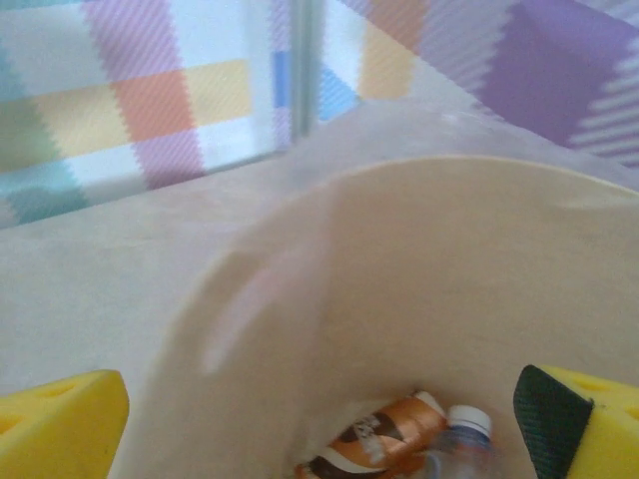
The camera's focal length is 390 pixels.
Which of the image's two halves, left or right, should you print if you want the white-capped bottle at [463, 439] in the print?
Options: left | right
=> right
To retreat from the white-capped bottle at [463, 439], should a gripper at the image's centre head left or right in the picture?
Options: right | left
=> left
